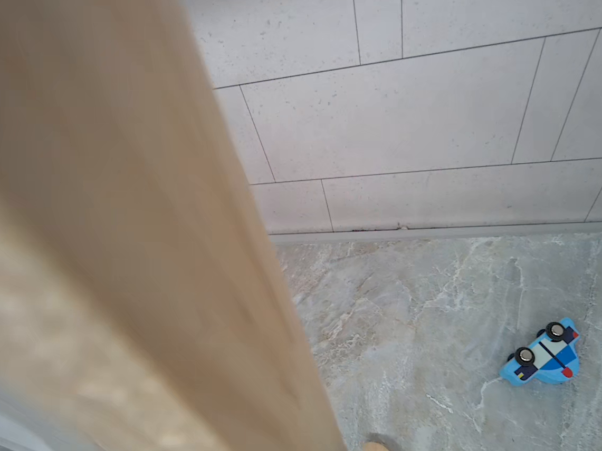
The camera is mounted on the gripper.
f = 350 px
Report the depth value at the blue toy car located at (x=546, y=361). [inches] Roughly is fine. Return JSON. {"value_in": 13}
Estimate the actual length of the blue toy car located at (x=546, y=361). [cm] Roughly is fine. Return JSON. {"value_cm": 7}
